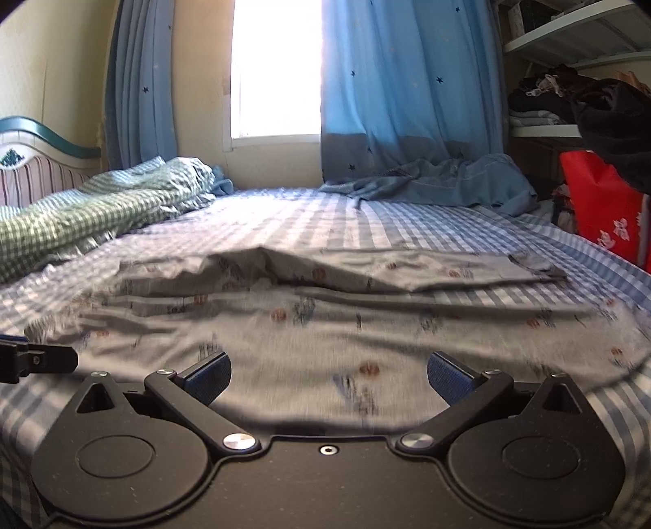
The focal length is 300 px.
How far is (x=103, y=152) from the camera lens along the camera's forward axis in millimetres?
1327

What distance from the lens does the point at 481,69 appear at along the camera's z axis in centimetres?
109.6

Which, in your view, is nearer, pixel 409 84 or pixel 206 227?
pixel 206 227

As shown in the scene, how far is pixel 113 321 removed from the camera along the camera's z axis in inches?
11.05

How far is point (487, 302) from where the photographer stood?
0.346 meters

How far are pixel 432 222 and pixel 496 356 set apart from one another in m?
0.590

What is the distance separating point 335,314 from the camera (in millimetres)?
315

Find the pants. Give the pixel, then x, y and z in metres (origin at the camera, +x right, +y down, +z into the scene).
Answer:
(326,326), at (-0.004, 0.045, 0.299)

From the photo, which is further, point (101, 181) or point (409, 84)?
point (409, 84)

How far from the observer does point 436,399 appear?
20.1cm

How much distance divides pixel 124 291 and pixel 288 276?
0.755 ft

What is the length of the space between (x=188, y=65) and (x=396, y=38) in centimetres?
112.7

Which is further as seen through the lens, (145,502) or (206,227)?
(206,227)

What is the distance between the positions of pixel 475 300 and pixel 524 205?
0.770m

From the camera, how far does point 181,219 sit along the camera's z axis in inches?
34.66

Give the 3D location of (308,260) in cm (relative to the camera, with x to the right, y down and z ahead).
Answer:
(-2.7, -2.5, 37.5)

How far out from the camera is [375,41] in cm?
115.8

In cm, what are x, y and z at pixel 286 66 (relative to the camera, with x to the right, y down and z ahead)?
(-22.7, -110.8, 128.6)
